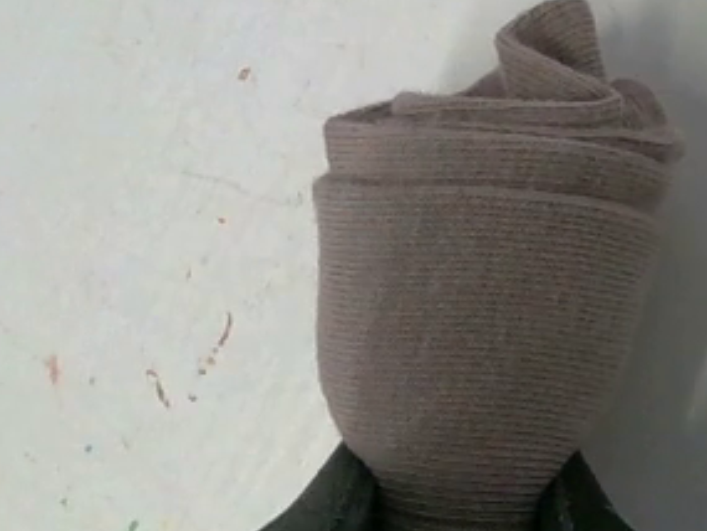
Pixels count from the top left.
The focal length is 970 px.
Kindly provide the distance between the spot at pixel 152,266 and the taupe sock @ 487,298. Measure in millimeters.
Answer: ~101 mm
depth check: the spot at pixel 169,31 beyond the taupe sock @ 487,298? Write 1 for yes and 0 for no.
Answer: 1
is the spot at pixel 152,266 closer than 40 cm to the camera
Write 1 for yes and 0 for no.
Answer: 1
